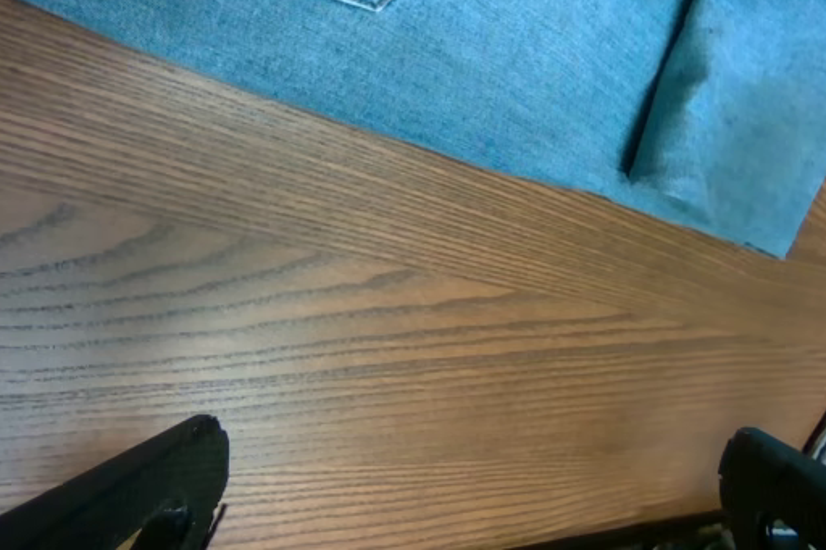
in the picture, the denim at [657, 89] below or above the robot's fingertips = above
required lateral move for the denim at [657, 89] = right
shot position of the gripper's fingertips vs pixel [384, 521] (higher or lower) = higher
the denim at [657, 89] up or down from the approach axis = up
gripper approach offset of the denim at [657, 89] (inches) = 9.4
